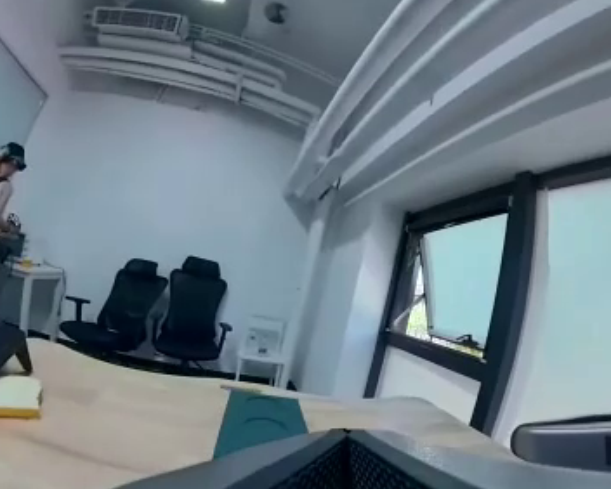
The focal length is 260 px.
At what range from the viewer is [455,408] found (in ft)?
3.13

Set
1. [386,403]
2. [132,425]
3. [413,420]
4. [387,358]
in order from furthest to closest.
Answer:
[387,358] > [386,403] > [413,420] > [132,425]

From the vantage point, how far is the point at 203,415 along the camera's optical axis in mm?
483

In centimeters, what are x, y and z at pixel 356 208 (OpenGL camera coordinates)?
(41.9, 30.5, -219.0)

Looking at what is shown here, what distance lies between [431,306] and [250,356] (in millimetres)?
1520

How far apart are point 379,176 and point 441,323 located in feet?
3.84

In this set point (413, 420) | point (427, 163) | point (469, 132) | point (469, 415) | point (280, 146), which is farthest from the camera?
point (280, 146)

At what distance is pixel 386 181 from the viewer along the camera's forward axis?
5.920 ft

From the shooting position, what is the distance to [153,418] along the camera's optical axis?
1.382ft

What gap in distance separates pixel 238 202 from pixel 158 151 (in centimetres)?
96.0

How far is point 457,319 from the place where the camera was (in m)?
1.44

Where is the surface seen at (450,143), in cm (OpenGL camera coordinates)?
(69.9, 54.1, -119.4)

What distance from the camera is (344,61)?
2.27m

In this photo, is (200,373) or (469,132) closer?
(469,132)

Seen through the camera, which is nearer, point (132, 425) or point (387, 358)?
point (132, 425)

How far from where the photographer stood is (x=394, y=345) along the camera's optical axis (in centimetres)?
153.7

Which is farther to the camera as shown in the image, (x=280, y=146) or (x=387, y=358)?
(x=280, y=146)

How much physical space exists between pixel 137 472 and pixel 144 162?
9.288 ft

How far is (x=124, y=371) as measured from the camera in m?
0.60

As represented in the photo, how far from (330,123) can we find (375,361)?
1555mm

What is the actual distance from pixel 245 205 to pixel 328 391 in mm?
1934

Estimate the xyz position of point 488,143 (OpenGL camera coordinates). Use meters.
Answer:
(0.724, 0.456, -0.923)

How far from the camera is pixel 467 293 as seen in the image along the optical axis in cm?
135.6
